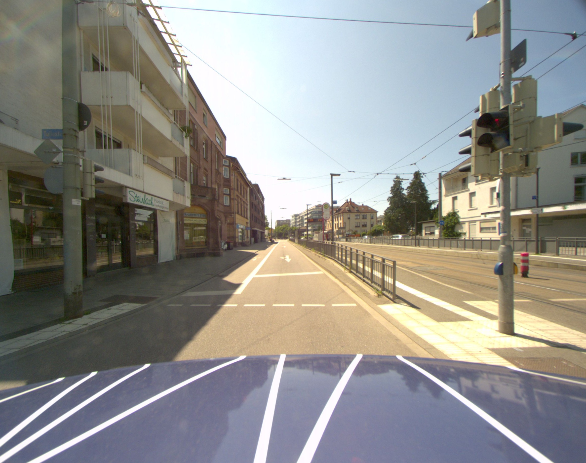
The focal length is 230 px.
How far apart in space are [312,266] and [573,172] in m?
30.8

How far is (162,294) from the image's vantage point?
682cm

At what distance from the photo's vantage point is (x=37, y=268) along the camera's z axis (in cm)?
648

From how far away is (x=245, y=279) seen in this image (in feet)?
31.4

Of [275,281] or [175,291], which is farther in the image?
[275,281]

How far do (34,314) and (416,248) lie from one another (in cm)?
2425

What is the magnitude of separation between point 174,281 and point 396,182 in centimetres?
5797

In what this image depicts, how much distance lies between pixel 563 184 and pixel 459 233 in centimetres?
1046

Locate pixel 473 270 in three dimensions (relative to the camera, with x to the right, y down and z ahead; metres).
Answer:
(7.78, 1.72, 10.10)

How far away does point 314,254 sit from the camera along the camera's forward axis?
661 inches

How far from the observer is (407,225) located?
189 ft

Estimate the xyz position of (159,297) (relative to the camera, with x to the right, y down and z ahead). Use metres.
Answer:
(-4.04, 1.98, 6.54)

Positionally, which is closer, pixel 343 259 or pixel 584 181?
pixel 343 259

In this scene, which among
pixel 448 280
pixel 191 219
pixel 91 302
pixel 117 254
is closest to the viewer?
pixel 91 302

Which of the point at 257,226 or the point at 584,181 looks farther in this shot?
the point at 257,226

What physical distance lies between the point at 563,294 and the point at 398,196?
53.8m

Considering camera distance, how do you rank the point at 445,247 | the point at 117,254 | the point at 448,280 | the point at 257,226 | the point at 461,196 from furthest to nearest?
the point at 257,226, the point at 461,196, the point at 445,247, the point at 117,254, the point at 448,280

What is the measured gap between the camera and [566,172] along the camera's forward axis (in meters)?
24.6

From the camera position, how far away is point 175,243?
14.8 meters

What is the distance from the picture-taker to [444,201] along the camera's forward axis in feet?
118

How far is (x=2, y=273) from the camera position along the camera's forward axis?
210 inches

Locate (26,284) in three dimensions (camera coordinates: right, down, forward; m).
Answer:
(-7.52, 1.48, 5.96)

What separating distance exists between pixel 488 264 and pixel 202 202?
717 inches
